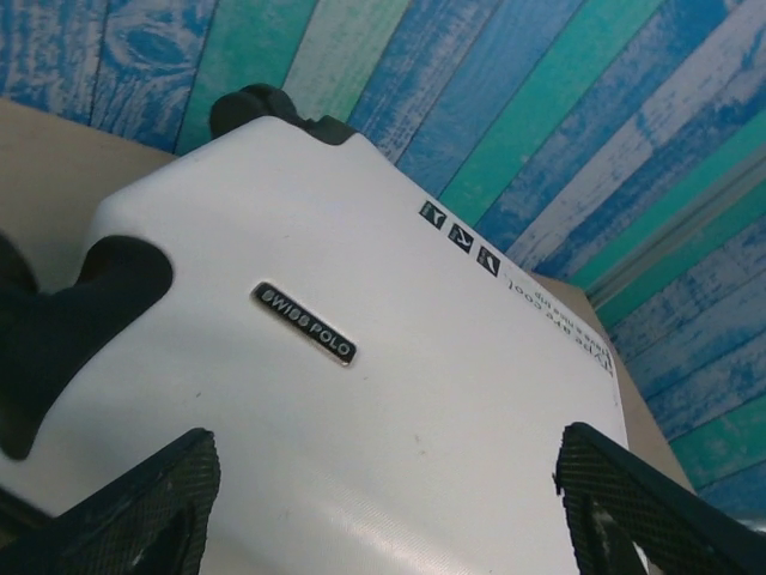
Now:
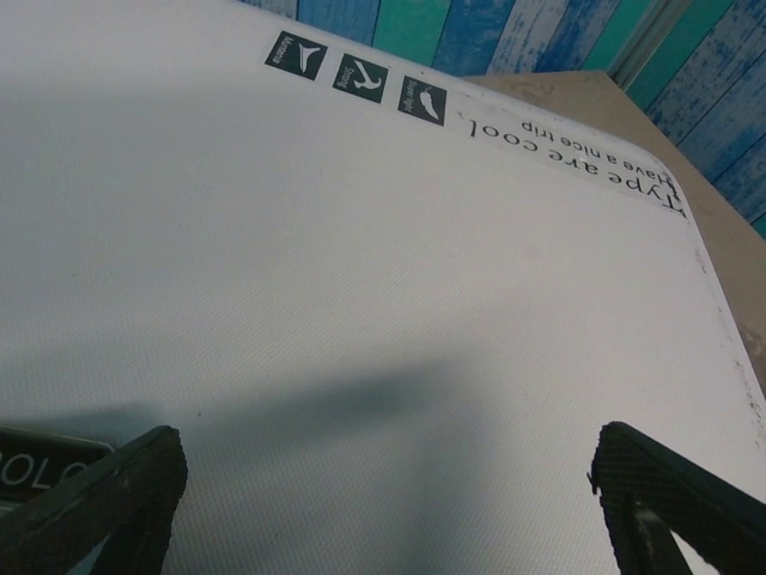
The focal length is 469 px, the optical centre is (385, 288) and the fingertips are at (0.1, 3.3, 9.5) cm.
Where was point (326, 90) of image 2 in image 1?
[444, 238]
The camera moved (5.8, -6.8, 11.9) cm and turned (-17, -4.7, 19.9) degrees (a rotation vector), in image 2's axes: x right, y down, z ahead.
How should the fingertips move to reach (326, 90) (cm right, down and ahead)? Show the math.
Same point in image 1: (444, 238)
Lens distortion: small
With the camera's turn undone = (444, 238) rotated by (17, 4.7, -19.9) degrees = (442, 63)
Parallax in x = 442 − 326 = 116 px
Pixels from centre = 442 − 385 = 57 px
Depth = (focal length × move right − pixels from centre × move ahead) ÷ parallax = (469 × 5.8 − 57 × 11.9) ÷ 116 = (2720.2 − 678.3) ÷ 116 = 2041.9 ÷ 116 = 17.6 cm
Right of the camera = (x − centre x) × depth ÷ focal length = (326 − 385) × 17.6 ÷ 469 = -2.2 cm
Down from the camera = (y − centre y) × depth ÷ focal length = (90 − 288) × 17.6 ÷ 469 = -7.4 cm
Offset = (right, down, depth) − fingertips = (-2.2, -7.4, 17.6) − (0.1, 3.3, 9.5) = (-2.3, -10.7, 8.1) cm
Would the fingertips close on that exact spot? no
